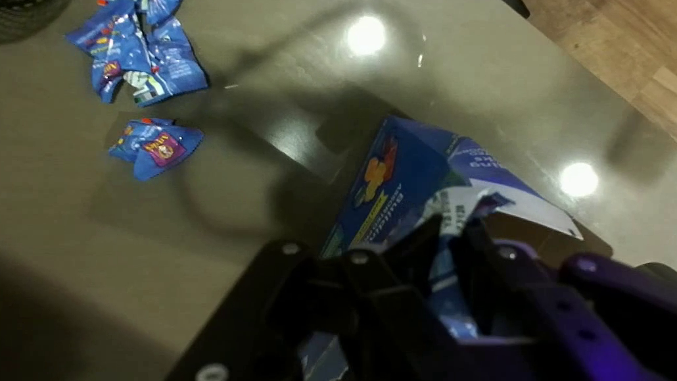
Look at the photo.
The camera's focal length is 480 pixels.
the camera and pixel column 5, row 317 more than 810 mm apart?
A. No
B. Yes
A
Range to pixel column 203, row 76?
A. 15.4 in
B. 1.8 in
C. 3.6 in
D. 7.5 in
A
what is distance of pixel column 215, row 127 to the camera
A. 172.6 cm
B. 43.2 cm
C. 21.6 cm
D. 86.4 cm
B
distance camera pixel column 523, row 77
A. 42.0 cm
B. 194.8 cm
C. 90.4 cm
A
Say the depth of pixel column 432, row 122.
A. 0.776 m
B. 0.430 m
B
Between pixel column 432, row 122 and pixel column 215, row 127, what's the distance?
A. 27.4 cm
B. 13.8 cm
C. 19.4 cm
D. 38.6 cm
C
